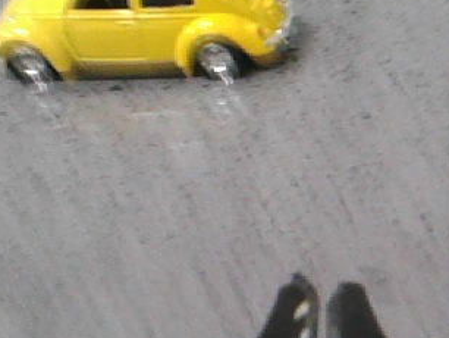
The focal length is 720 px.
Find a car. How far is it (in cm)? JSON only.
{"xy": [153, 3], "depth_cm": 25.4}
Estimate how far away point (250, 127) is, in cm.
24.7
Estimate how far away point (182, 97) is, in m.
0.265
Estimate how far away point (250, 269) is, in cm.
19.2
